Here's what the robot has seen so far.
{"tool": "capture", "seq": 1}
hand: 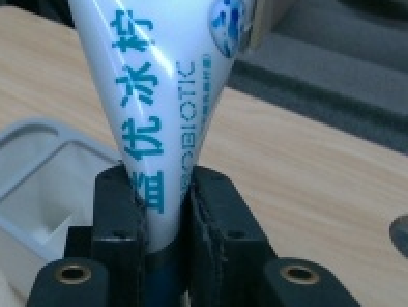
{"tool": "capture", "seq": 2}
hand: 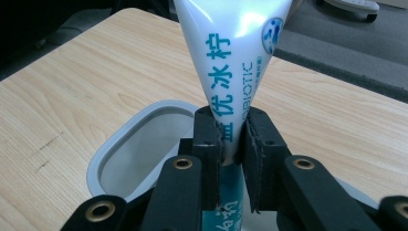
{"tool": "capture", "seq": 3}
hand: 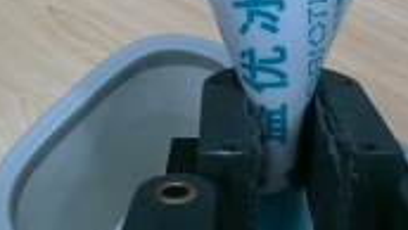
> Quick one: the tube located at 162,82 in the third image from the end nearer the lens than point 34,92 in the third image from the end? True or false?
True
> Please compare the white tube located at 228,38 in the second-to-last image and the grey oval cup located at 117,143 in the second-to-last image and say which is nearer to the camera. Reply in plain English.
Of the grey oval cup located at 117,143 in the second-to-last image and the white tube located at 228,38 in the second-to-last image, the one nearer the lens is the white tube.
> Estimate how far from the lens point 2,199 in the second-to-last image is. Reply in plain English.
Relative to the camera, point 2,199 in the second-to-last image sits at a depth of 0.235 metres.
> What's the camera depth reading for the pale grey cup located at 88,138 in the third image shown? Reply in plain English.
The distance from the camera to the pale grey cup located at 88,138 in the third image shown comes out to 0.150 metres.
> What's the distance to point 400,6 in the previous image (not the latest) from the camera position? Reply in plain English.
Looking through the camera, point 400,6 in the previous image (not the latest) is about 0.975 metres away.
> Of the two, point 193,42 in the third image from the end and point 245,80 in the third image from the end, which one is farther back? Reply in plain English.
For point 193,42 in the third image from the end versus point 245,80 in the third image from the end, the deeper object is point 245,80 in the third image from the end.
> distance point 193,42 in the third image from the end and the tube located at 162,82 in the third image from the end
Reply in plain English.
The segment joining point 193,42 in the third image from the end and the tube located at 162,82 in the third image from the end has a length of 0.009 metres.
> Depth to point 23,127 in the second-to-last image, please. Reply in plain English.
Measured from the camera, point 23,127 in the second-to-last image is 0.288 metres away.
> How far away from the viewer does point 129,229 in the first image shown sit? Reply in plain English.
The depth of point 129,229 in the first image shown is 0.075 metres.
